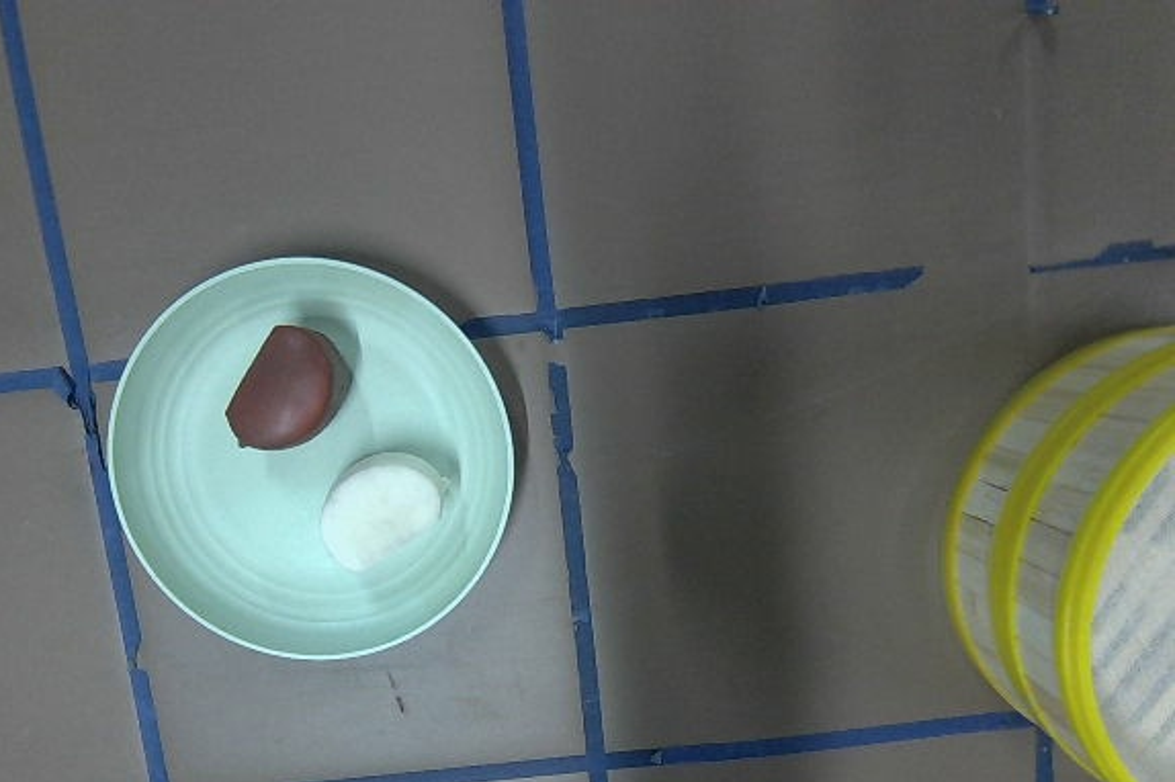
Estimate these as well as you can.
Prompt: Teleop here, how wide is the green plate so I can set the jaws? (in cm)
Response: 20.0

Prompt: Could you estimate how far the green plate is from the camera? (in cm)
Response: 49.2

